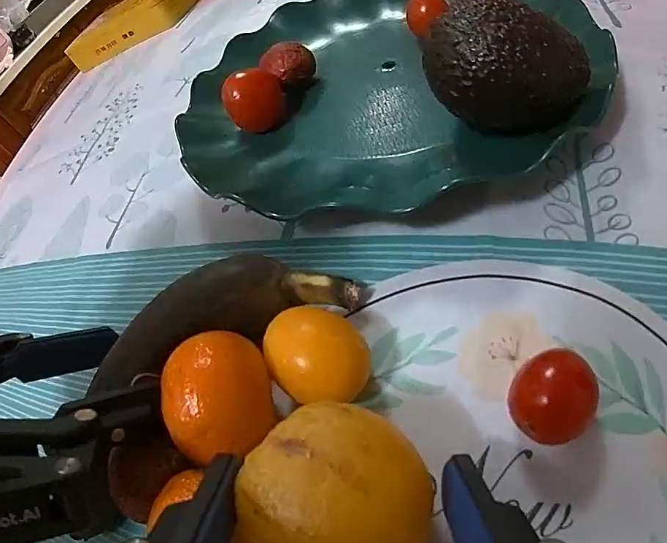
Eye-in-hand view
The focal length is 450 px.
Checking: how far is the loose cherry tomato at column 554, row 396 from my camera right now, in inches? About 4.2 inches from the camera.
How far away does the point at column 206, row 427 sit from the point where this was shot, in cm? Roughly 12.3 centimetres.
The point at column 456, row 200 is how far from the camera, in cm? About 17.9 centimetres from the camera.
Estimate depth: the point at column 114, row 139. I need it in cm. The depth is 33.1 centimetres.
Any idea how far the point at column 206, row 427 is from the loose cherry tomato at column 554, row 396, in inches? roughly 4.0 inches
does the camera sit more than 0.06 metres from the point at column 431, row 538 yes
